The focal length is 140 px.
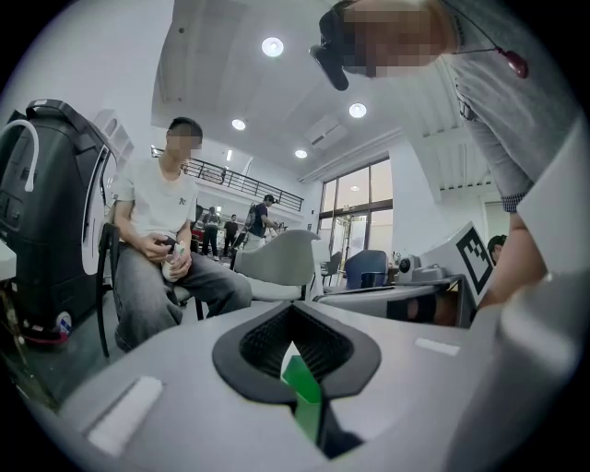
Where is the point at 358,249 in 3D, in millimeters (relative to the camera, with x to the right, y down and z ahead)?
(2236, 549, 4428)

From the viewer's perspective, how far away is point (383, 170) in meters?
4.041

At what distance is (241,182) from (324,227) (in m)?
4.133

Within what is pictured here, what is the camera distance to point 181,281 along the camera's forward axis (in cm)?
41.4

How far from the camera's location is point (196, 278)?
42.9cm

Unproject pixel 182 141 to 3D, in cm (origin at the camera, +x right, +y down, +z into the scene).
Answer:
(-53.1, -44.7, 49.7)

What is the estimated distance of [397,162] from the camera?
333.6 centimetres

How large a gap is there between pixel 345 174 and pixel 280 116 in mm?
3447

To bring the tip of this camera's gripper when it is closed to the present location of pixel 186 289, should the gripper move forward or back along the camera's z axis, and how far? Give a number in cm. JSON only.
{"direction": "forward", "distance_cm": 30.4}

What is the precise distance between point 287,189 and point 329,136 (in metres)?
3.242

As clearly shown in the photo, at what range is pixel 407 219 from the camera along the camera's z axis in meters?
3.012

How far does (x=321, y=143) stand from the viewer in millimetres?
4828

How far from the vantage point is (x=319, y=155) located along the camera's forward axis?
5701 millimetres

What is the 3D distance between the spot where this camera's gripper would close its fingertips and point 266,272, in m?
0.533

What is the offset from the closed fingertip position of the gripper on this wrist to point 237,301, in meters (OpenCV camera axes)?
(-0.192, 0.179, 0.313)

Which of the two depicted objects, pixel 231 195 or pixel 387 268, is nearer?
pixel 387 268

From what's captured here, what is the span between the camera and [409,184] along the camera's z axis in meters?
3.012

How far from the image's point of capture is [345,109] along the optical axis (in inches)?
131.83

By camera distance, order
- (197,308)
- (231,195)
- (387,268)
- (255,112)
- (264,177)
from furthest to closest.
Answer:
(264,177) > (231,195) > (255,112) > (387,268) > (197,308)

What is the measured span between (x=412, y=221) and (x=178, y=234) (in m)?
4.312

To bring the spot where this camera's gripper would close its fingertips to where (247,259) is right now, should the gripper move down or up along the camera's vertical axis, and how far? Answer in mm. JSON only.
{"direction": "down", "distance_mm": 71}

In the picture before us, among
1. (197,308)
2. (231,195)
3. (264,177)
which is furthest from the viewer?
(264,177)

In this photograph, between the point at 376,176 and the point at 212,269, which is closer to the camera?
the point at 212,269

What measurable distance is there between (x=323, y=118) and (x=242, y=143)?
357.2 cm

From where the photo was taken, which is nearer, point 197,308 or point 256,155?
point 197,308

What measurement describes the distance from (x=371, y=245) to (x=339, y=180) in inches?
127.83

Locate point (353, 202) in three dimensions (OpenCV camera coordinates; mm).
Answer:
(2314, -1167, 4919)
